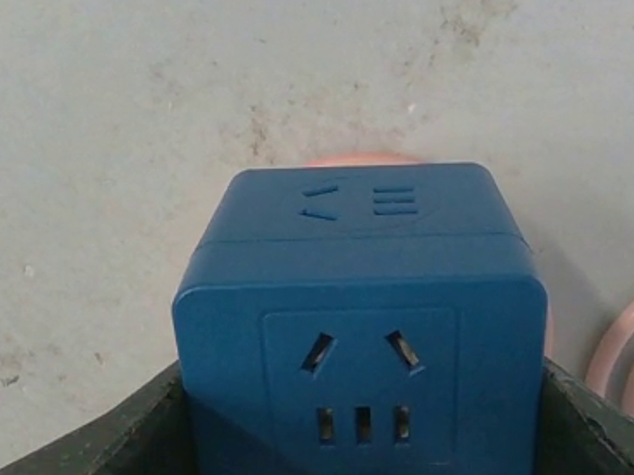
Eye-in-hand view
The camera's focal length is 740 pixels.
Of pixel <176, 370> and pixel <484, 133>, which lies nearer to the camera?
Pixel <176, 370>.

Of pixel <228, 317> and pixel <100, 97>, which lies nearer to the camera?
Pixel <228, 317>.

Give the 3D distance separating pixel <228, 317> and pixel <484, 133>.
11.9 cm.

